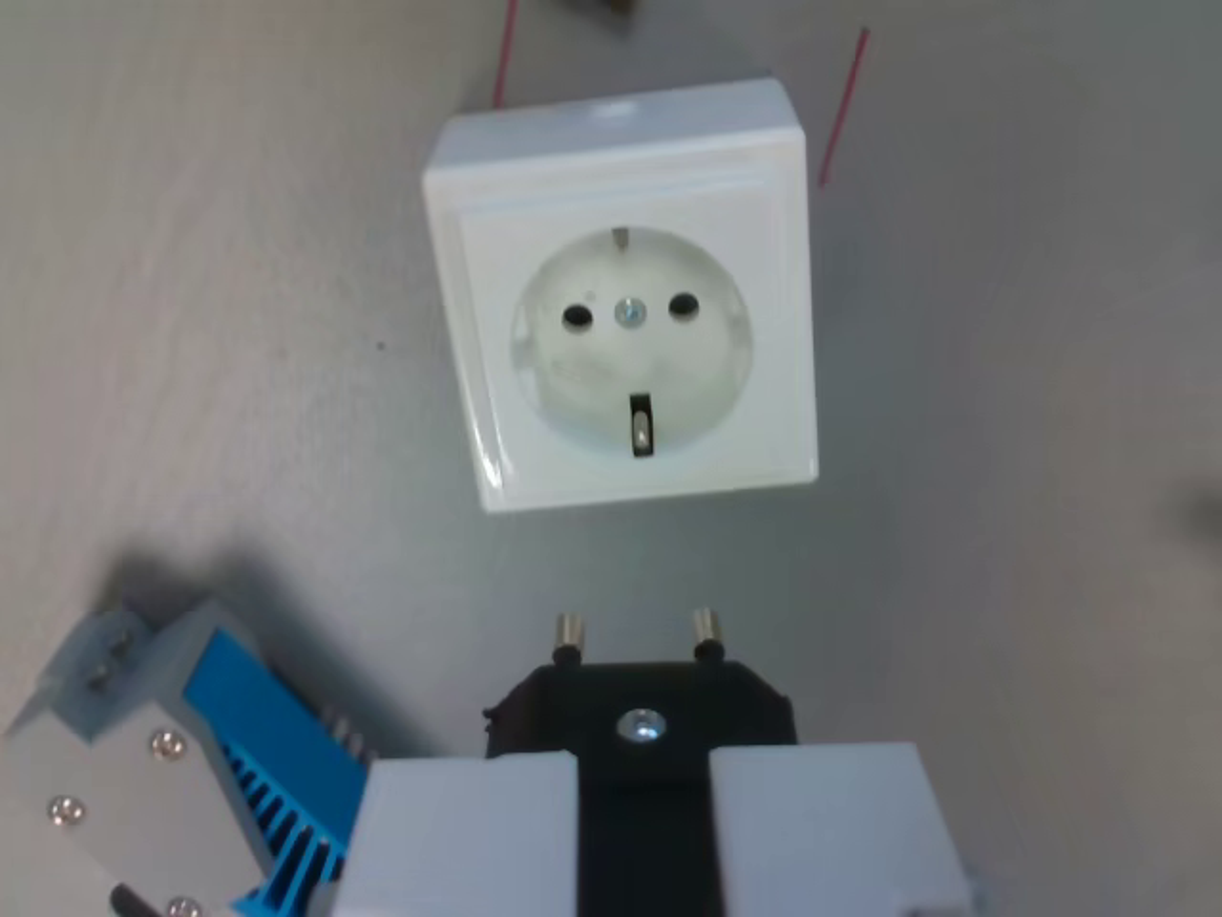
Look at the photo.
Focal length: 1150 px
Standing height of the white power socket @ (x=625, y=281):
5 cm
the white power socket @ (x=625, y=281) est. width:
6 cm
